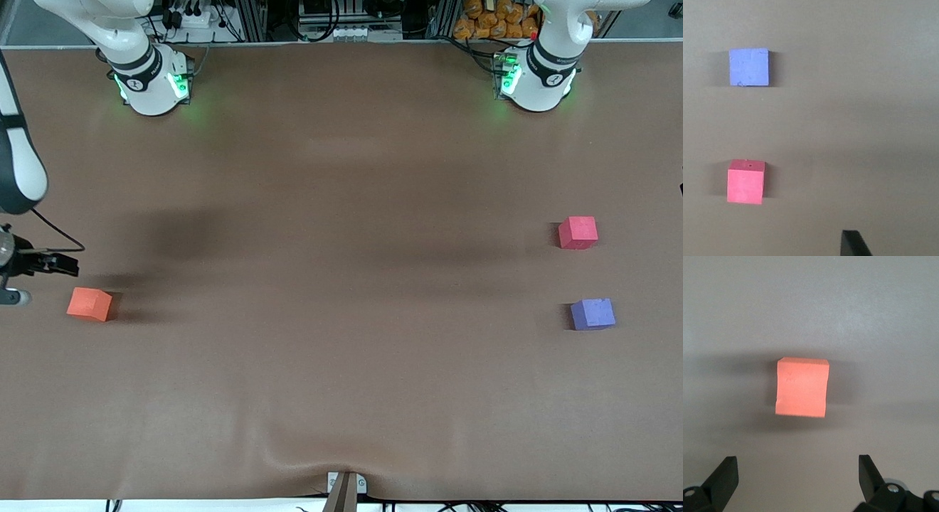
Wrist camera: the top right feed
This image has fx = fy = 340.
I need the width of the red cube at (744, 182).
Approximately 2.5 inches

How much distance separates the camera from the red cube at (744, 182)?
Approximately 22.7 inches

